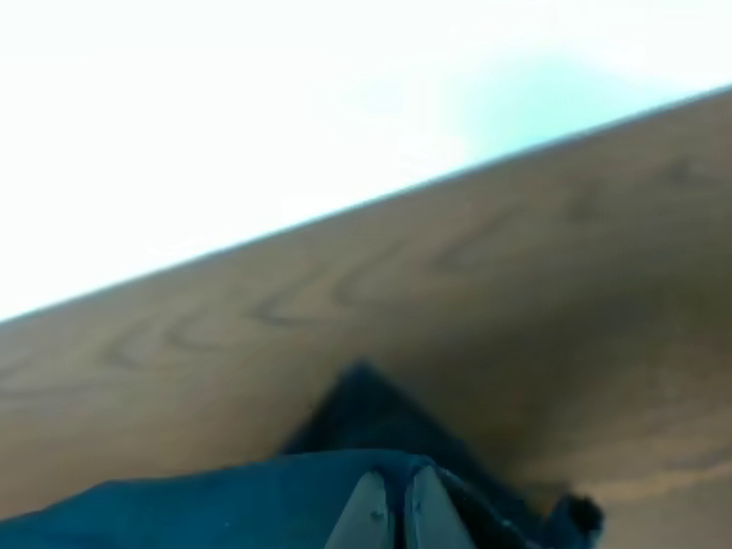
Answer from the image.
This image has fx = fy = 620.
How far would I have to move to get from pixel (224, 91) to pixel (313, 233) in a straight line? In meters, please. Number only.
0.190

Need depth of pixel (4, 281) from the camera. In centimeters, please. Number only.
75.5

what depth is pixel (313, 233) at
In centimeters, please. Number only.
68.1

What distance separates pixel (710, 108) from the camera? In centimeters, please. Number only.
55.5

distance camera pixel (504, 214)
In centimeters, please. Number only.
59.1

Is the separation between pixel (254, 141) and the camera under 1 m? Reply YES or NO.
YES

